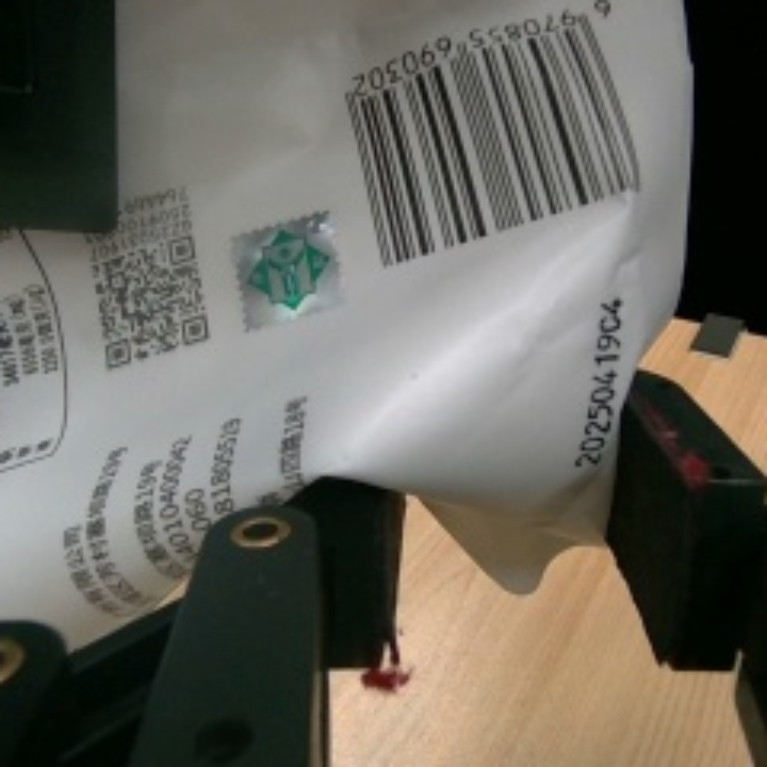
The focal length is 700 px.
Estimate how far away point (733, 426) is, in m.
0.312
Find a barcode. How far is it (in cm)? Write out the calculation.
Pixel: (493, 135)
Edge pixels: (366, 175), (616, 96)
Span in the image = sqrt((616 - 366)^2 + (175 - 96)^2) = 262 px
True span: about 2.9 cm
Depth = focal length * true span / span in the image = 700 * 2.9 / 262 = 7.7 cm
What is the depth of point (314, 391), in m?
0.076
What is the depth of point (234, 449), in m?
0.076
